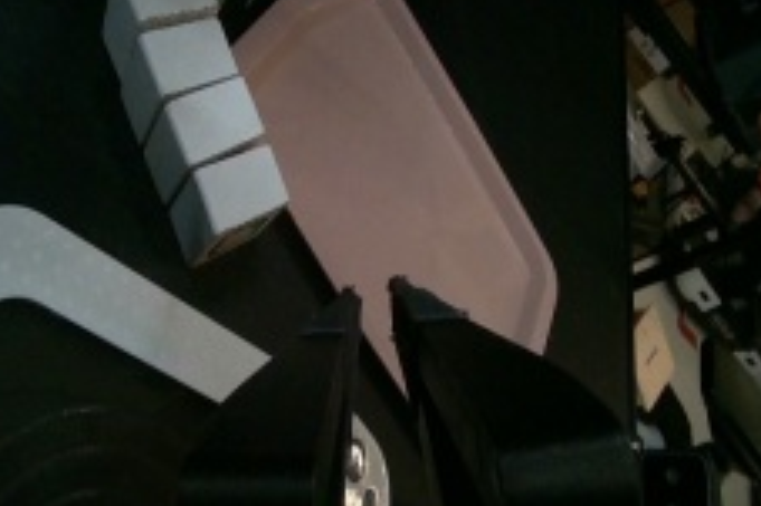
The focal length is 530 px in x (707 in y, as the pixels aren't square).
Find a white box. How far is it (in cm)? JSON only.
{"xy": [209, 125], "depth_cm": 19.8}
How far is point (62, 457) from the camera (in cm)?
16.6
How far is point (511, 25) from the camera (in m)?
0.406
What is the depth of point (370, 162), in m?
0.289
